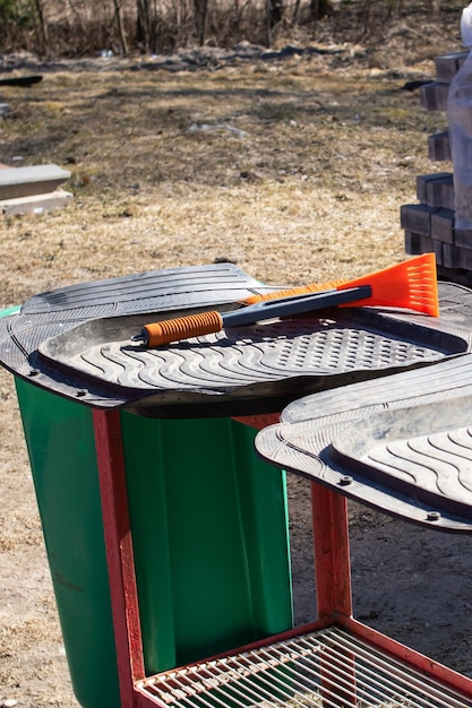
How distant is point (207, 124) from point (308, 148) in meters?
1.67

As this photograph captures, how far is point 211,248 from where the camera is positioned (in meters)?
11.7

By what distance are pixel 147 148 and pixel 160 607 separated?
12226 millimetres

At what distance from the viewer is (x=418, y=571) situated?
5470mm

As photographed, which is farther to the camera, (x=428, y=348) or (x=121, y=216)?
(x=121, y=216)

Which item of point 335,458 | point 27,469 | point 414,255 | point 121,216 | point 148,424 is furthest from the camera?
point 121,216

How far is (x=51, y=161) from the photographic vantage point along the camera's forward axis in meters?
15.8

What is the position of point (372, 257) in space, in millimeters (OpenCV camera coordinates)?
(832, -588, 10874)

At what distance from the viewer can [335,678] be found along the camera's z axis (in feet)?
13.3

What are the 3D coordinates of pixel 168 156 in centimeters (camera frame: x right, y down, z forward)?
(-58, -170, 1539)

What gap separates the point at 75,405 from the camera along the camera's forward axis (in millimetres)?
3808

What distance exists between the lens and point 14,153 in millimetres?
16371

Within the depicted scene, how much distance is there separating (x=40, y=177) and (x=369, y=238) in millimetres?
3044

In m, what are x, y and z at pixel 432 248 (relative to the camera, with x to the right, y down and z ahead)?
(0.96, -0.52, 8.76)

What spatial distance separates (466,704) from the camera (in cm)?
376

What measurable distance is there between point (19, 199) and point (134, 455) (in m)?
10.1

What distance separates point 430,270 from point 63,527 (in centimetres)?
99

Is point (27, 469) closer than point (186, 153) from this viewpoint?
Yes

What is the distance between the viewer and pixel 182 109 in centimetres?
1786

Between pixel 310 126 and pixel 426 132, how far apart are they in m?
1.18

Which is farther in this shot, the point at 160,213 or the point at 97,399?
the point at 160,213

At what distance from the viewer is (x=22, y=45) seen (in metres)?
26.7

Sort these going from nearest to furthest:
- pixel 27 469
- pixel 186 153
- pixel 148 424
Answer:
pixel 148 424 < pixel 27 469 < pixel 186 153
